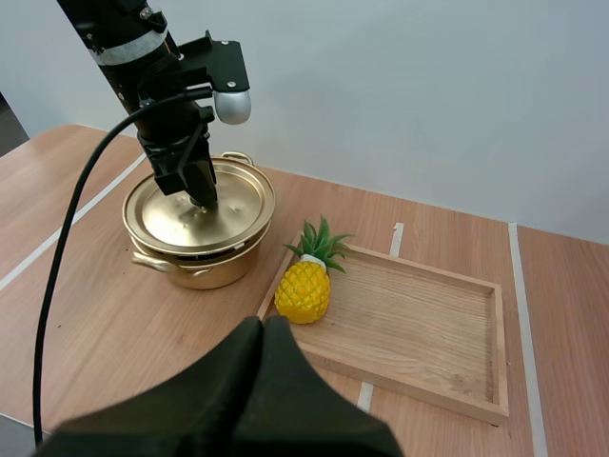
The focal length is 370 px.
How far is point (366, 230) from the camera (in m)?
0.53
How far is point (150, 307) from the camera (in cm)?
42.8
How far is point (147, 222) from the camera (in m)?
0.40
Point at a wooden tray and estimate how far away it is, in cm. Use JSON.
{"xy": [413, 328], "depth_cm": 41.2}
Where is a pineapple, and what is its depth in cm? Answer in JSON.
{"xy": [303, 290], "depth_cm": 37.4}
